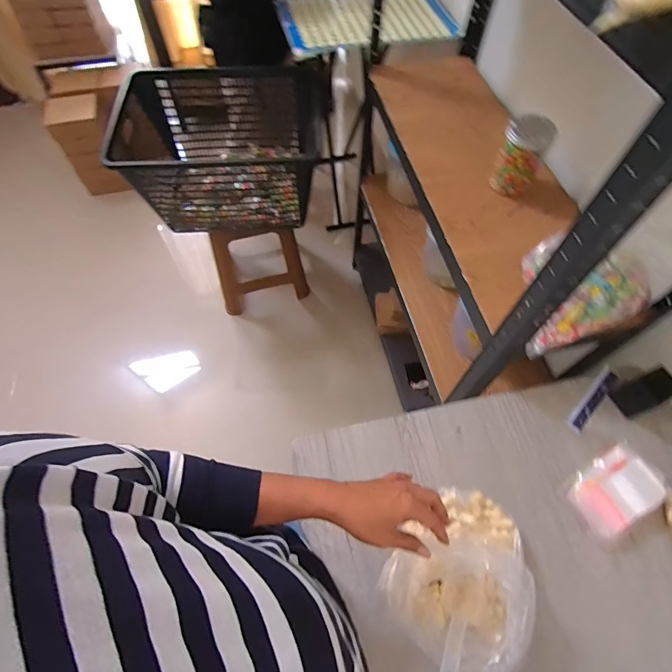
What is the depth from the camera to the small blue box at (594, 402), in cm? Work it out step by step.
Opposite edges: (613, 372), (571, 428)
True size across the line of sight ≈ 12.7 cm
Size in the image = √((613 - 571)² + (428 - 372)²) = 70 px
Focal length ≈ 390 px
Distance from the camera = focal length · true size / size in the image = 390 · 12.7 / 70 = 70.8 cm
